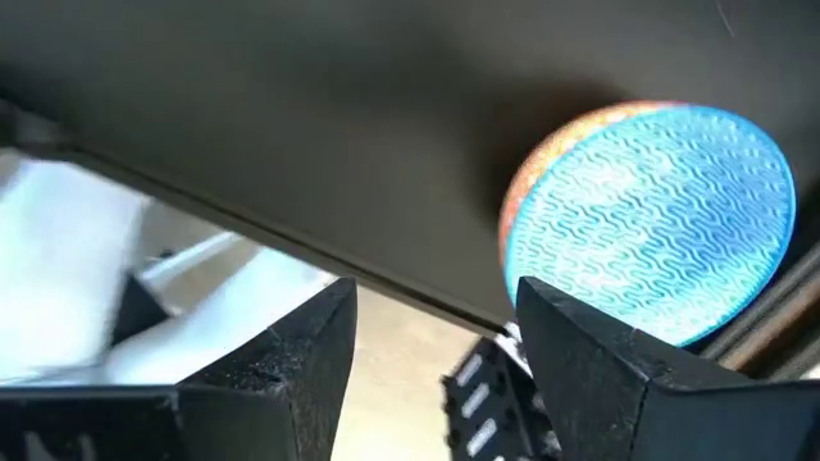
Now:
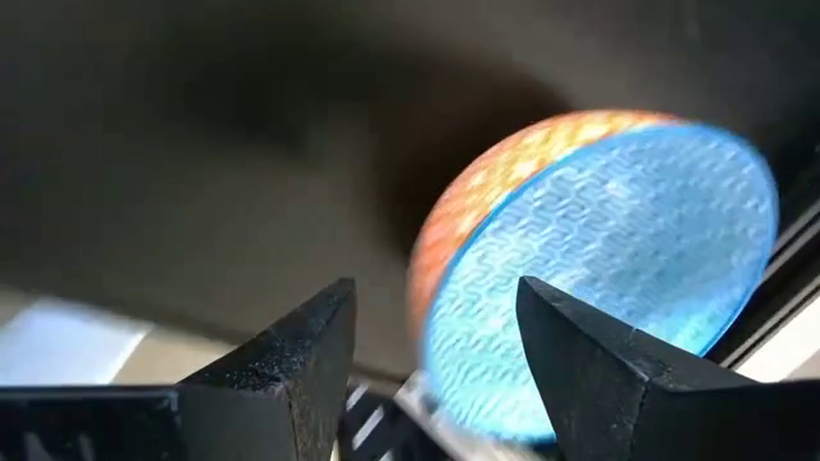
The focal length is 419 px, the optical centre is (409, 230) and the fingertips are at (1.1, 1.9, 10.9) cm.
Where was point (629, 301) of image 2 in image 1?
[689, 261]
